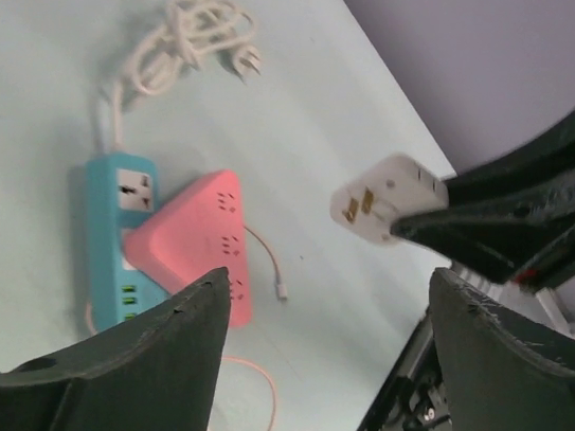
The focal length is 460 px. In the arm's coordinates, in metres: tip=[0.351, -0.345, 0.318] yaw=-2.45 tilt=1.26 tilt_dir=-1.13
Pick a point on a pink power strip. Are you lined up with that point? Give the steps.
Pink power strip: at (187, 243)
Where the gripper would land if it went straight down: (110, 331)
Gap right in the picture ≈ 0.039 m
Gap up in the picture ≈ 0.070 m
Picture right, in the arm's axes = (cos(yaw), sin(yaw)) = (cos(-2.45), sin(-2.45)) = (-0.770, -0.638)
Picture up, in the arm's axes = (-sin(yaw), cos(yaw)) = (0.638, -0.770)
Move = gap right × picture right + gap up × picture up = 0.039 × (-0.770, -0.638) + 0.070 × (0.638, -0.770) = (0.015, -0.079) m
Target = tip + move = (0.351, -0.345) + (0.015, -0.079) = (0.366, -0.424) m
Distance to move = √(0.015² + (-0.079)²) = 0.080 m
Lined up (within 0.02 m)? 0.080 ≥ 0.02, so no
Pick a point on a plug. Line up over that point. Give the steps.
Plug: at (396, 190)
Where the gripper would land if it went straight down: (110, 331)
Gap right in the picture ≈ 0.091 m
Gap up in the picture ≈ 0.070 m
Picture right, in the arm's axes = (cos(yaw), sin(yaw)) = (cos(-2.45), sin(-2.45)) = (-0.770, -0.638)
Picture up, in the arm's axes = (-sin(yaw), cos(yaw)) = (0.638, -0.770)
Move = gap right × picture right + gap up × picture up = 0.091 × (-0.770, -0.638) + 0.070 × (0.638, -0.770) = (-0.025, -0.112) m
Target = tip + move = (0.351, -0.345) + (-0.025, -0.112) = (0.326, -0.457) m
Distance to move = √((-0.025)² + (-0.112)²) = 0.115 m
Lined up before the move (within 0.02 m)? 0.115 ≥ 0.02, so no
